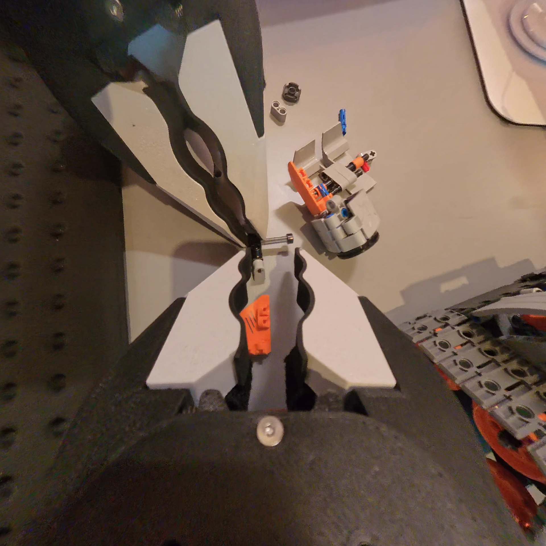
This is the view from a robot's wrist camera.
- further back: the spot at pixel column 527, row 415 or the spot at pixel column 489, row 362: The spot at pixel column 489, row 362.
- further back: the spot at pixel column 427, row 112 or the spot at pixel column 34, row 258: The spot at pixel column 427, row 112.
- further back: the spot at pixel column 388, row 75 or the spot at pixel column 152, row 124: The spot at pixel column 388, row 75.
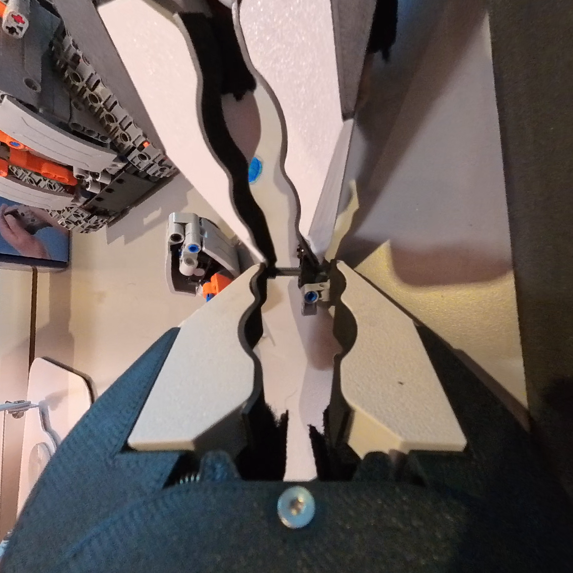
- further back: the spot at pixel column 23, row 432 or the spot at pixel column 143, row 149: The spot at pixel column 23, row 432.
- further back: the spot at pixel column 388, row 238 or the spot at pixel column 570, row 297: The spot at pixel column 388, row 238.
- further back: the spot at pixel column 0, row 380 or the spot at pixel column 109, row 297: The spot at pixel column 0, row 380.
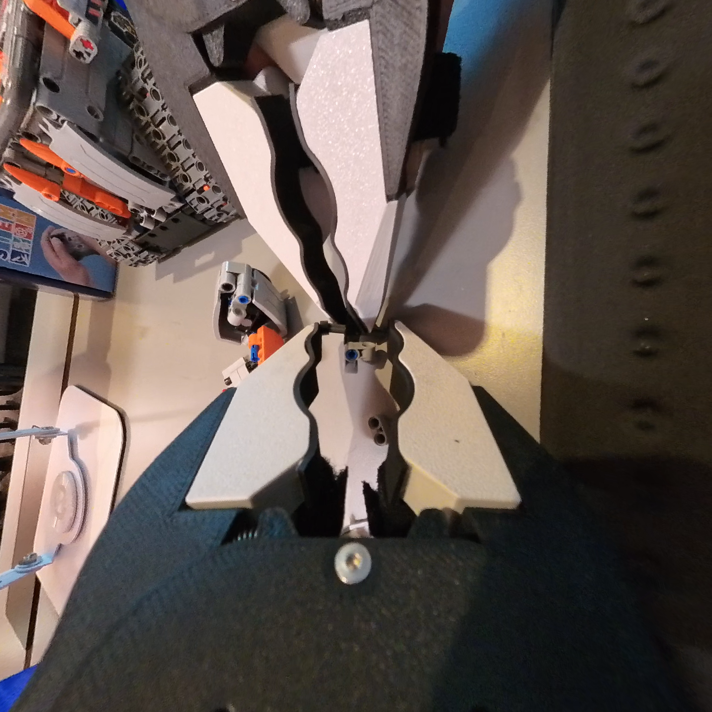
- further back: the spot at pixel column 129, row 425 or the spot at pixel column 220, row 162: The spot at pixel column 129, row 425.
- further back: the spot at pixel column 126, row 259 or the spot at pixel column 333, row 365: The spot at pixel column 126, row 259.
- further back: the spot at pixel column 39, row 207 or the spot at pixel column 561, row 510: The spot at pixel column 39, row 207.
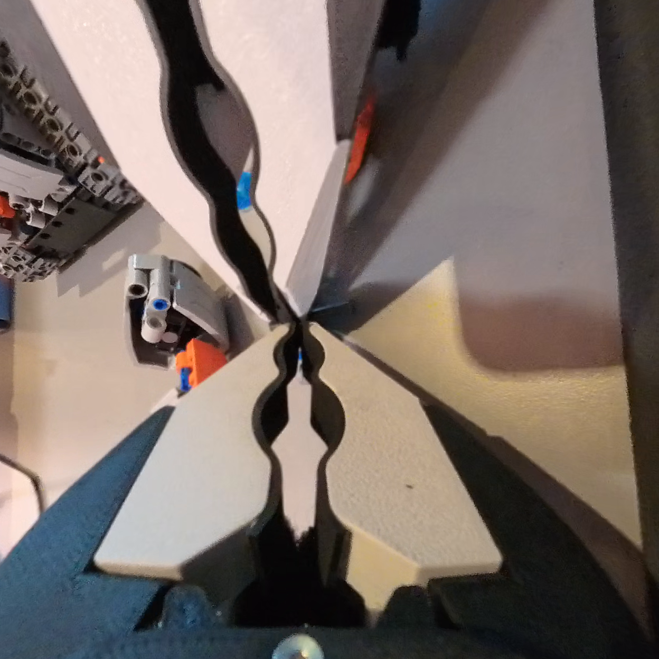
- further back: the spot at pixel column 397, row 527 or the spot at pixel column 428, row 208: The spot at pixel column 428, row 208.
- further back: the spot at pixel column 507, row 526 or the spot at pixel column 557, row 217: The spot at pixel column 557, row 217.
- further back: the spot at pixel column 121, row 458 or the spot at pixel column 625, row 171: The spot at pixel column 625, row 171.
